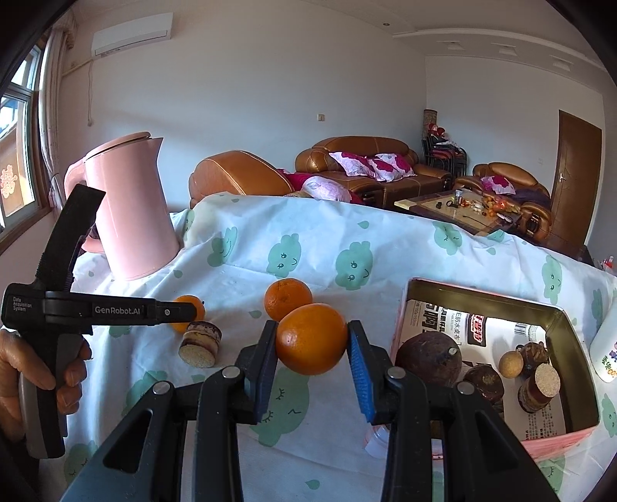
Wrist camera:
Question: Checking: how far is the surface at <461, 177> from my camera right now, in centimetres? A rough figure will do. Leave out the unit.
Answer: 283

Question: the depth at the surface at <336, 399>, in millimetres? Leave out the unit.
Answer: 158

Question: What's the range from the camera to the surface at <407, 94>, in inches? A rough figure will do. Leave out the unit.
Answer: 120

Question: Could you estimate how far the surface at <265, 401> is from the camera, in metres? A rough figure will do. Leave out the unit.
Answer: 0.08

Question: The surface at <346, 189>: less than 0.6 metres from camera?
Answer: Nope.

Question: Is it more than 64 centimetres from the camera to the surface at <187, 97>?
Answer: Yep.

